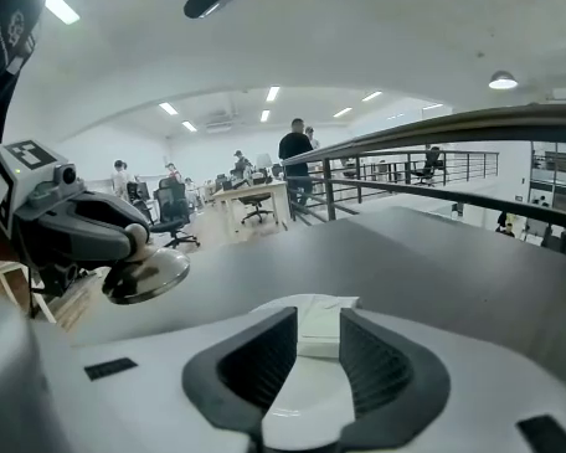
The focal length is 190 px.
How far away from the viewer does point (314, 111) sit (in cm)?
505.5

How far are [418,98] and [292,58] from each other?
8.925 feet

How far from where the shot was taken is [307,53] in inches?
84.63

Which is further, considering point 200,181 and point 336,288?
point 200,181

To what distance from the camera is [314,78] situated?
242.7 cm

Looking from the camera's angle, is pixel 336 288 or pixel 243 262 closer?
pixel 336 288

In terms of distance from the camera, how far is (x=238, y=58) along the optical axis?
2.098 m

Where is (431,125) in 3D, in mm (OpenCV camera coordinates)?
(420, -296, 396)

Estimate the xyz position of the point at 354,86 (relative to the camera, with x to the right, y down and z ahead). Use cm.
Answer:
(112.1, -239.0, 254.7)

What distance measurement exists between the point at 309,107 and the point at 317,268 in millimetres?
5979

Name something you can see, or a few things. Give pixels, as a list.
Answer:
- tea bag [324, 312]

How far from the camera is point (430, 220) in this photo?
0.370 meters

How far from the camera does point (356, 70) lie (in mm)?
2343

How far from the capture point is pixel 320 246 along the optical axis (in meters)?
0.375

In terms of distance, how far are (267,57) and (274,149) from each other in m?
3.751

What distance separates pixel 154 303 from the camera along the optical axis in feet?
0.902

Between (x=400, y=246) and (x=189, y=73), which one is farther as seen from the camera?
(x=189, y=73)

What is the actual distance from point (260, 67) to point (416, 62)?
2.804m
